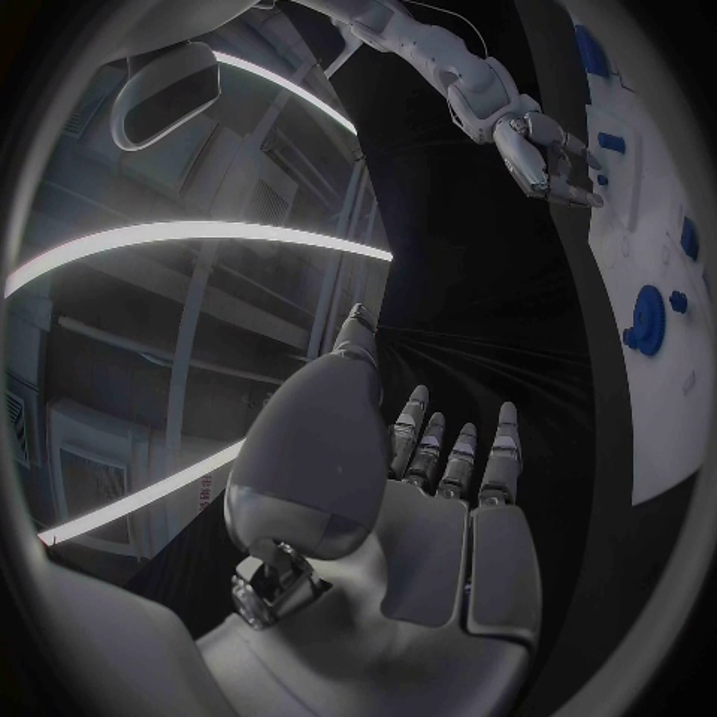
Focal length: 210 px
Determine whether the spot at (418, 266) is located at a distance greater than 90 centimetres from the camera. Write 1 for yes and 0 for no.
1
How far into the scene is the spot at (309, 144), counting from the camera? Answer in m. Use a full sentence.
Looking through the camera, the spot at (309, 144) is about 2.451 metres away.
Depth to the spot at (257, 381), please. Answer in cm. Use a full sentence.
The camera sees the spot at (257, 381) at a depth of 237.9 centimetres.
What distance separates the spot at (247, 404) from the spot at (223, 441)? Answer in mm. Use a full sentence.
The spot at (247, 404) and the spot at (223, 441) sit about 509 millimetres from each other.
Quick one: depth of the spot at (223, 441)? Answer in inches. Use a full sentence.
The spot at (223, 441) is at a depth of 84.2 inches.
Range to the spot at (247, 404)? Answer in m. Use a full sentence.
The distance from the camera to the spot at (247, 404) is 2.328 metres.
